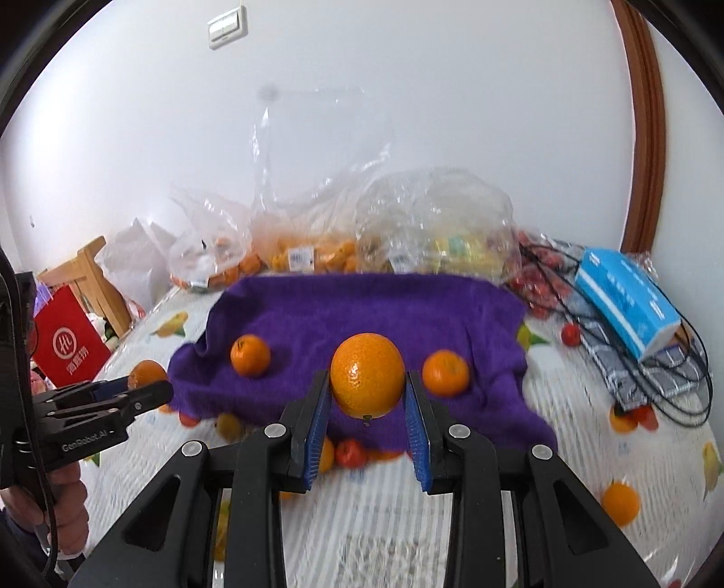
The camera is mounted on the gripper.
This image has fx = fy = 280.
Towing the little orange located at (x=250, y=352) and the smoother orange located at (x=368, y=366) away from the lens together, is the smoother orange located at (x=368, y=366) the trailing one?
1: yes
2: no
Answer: 1
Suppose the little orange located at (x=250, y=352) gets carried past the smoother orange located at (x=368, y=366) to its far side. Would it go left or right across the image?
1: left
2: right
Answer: 2
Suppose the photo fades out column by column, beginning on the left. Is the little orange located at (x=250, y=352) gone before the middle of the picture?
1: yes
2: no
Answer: 1
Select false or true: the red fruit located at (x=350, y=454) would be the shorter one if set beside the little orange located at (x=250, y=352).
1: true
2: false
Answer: 1
